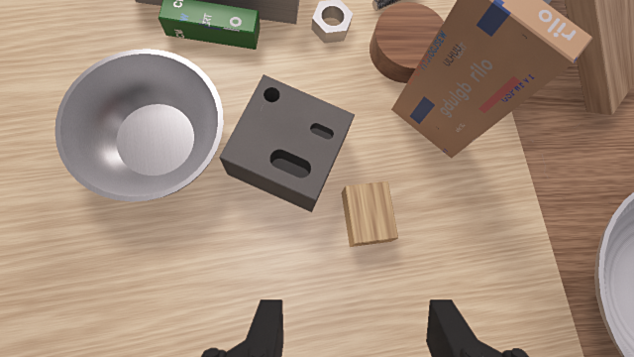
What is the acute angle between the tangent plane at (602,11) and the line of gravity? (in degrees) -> 47
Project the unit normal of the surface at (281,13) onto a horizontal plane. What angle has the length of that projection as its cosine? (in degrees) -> 0
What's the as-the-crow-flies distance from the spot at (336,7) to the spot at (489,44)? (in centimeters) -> 14.3
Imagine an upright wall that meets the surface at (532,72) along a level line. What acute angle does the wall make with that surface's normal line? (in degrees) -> 90
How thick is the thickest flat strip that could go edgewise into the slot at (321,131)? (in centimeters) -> 0.7
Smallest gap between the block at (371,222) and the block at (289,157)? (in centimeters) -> 1.2
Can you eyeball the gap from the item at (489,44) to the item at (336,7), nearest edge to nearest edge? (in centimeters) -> 6.0
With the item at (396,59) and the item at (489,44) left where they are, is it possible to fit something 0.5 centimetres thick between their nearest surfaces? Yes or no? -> Yes.
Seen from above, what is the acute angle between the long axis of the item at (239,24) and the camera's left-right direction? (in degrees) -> 7
